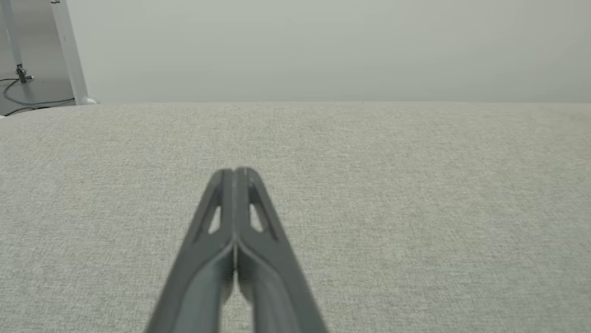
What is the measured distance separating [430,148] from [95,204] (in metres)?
0.279

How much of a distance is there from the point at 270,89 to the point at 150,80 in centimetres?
20.3

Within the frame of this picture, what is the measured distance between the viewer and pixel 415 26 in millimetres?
614

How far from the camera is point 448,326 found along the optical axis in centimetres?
23.0

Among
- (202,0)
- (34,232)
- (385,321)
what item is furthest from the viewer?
(202,0)

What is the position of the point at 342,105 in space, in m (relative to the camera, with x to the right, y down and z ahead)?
(0.050, -0.068, 0.456)

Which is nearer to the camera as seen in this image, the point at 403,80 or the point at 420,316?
the point at 420,316

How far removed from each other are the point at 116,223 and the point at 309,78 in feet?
1.492

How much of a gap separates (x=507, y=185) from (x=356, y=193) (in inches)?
4.53

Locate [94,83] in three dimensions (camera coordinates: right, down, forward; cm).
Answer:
(-34.5, -14.4, 63.9)

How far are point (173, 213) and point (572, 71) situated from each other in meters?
0.660

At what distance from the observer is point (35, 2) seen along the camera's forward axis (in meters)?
1.998

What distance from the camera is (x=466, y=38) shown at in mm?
629

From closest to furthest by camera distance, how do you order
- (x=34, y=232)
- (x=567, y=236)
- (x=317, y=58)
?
(x=34, y=232), (x=567, y=236), (x=317, y=58)

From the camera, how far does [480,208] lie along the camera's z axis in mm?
307

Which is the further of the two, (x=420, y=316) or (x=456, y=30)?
(x=456, y=30)

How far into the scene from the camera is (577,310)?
246 mm

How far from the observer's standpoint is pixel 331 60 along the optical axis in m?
0.639

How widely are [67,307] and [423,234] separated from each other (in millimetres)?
225

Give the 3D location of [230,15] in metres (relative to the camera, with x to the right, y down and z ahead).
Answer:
(-0.097, -0.228, 0.588)

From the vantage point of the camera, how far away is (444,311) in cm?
23.6

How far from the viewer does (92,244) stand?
0.809 feet
